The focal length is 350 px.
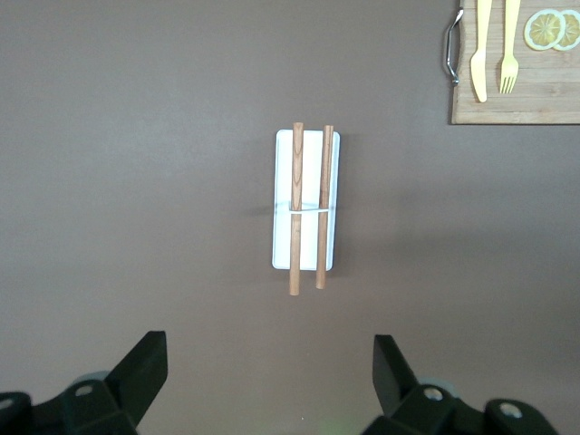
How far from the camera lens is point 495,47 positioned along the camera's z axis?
56.0 centimetres

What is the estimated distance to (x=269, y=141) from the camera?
0.596m

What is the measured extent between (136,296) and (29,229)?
0.729 ft

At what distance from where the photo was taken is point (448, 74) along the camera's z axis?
577mm

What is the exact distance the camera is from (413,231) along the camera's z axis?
61.9cm

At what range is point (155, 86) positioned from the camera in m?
0.583

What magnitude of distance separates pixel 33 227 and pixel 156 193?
9.22 inches

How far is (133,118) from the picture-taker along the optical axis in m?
0.591

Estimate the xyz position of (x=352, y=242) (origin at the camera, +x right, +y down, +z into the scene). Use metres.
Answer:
(0.106, 0.037, 0.623)

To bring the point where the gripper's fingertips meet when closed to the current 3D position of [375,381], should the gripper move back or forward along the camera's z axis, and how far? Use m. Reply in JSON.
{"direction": "back", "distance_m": 0.019}

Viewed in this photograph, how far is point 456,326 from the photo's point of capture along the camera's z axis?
0.647 m

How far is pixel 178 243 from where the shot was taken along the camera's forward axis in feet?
2.051

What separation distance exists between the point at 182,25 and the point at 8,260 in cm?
51.8

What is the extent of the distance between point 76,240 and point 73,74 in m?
0.284

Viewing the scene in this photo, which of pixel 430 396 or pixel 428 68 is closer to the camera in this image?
pixel 430 396

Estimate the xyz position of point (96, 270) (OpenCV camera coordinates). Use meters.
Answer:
(-0.357, 0.089, 0.634)

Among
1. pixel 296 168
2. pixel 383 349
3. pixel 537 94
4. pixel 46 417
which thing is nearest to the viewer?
pixel 46 417

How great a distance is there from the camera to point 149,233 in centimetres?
62.3

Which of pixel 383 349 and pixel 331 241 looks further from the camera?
pixel 331 241

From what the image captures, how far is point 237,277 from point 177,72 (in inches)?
14.35

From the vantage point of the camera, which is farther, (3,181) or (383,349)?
(3,181)

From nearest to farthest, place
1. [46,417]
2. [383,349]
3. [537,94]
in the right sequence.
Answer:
[46,417]
[383,349]
[537,94]

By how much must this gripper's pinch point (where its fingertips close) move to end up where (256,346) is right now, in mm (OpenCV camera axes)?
(-59, 172, 492)

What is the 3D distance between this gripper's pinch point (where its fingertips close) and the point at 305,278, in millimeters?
473

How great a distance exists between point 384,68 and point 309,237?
306 mm

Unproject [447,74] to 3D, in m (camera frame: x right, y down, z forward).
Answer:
(0.255, -0.243, 0.577)

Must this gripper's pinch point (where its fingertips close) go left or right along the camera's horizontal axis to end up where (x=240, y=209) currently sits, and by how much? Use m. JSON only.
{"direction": "left", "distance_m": 0.081}
